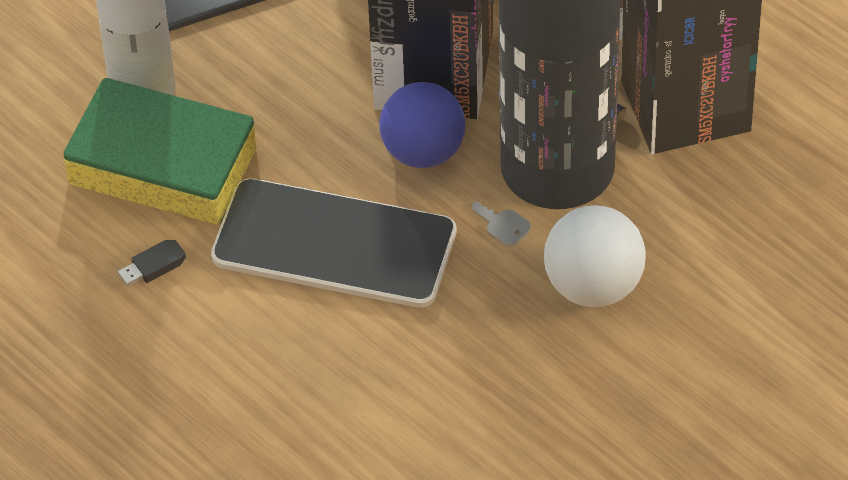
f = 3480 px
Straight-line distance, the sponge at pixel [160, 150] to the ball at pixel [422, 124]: 0.17 m.
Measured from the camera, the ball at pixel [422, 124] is 2.27 m away.
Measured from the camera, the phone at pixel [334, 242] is 2.26 m away.
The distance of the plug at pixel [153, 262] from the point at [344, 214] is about 0.13 m.
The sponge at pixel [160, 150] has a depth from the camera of 2.28 m.
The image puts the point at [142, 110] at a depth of 2.30 m.
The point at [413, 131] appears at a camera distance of 2.27 m.
